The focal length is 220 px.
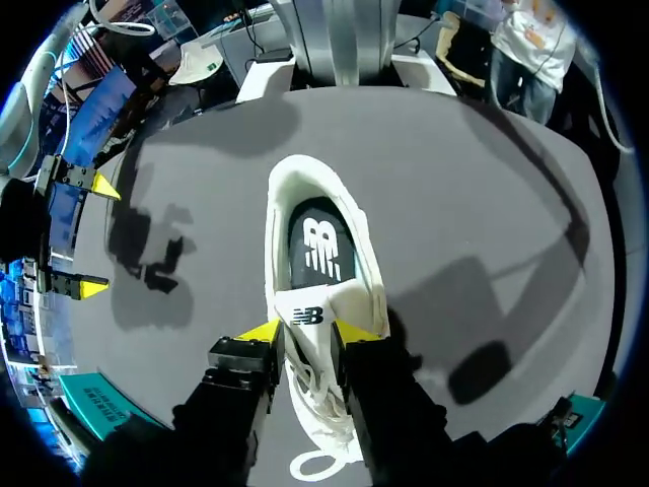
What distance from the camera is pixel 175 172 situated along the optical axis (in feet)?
1.007

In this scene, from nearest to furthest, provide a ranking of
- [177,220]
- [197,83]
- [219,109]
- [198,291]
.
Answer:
1. [198,291]
2. [177,220]
3. [219,109]
4. [197,83]

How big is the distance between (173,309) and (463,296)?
37.8 cm

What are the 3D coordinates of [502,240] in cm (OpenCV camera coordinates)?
(24.0, -0.2, 20.2)

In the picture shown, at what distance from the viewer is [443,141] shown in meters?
0.246

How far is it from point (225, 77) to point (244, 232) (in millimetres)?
2176

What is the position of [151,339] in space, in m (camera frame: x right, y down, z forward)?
(-0.267, 0.155, 0.242)

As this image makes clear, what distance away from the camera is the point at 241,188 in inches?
10.75

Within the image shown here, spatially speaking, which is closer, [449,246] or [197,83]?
[449,246]

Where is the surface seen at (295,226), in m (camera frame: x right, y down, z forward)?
(-0.021, -0.015, 0.201)

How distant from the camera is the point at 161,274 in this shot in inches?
10.38

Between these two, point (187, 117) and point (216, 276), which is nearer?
point (216, 276)

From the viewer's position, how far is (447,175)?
234mm

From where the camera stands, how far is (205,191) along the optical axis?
0.929 ft

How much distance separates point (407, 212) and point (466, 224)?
8.2cm

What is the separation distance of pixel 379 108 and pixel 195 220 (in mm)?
324

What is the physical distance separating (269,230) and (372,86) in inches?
12.57

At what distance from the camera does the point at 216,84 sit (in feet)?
4.918

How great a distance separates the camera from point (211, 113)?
0.333m

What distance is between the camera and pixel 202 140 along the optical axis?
31.5 cm

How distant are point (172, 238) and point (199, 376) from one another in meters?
0.206

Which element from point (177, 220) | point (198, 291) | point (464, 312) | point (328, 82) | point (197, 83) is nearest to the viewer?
point (464, 312)

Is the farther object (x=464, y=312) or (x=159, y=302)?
(x=159, y=302)
